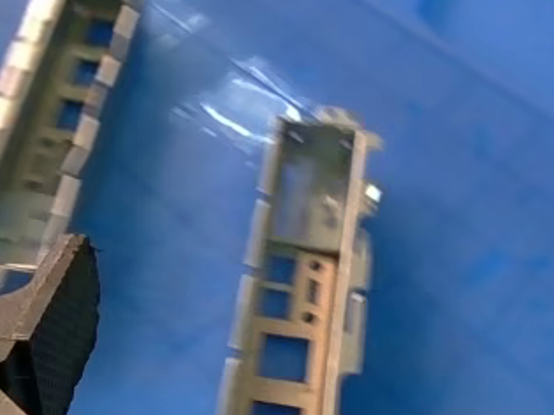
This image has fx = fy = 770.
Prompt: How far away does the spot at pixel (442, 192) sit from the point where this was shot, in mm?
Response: 263 millimeters

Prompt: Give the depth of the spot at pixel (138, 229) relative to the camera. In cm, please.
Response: 24.4 centimeters

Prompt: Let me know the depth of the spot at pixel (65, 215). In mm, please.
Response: 229 millimeters

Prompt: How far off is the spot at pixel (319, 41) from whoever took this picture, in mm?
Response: 297 millimeters

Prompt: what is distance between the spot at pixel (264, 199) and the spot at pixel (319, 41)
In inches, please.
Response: 3.7 inches

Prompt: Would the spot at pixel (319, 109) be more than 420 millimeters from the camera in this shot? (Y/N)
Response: N

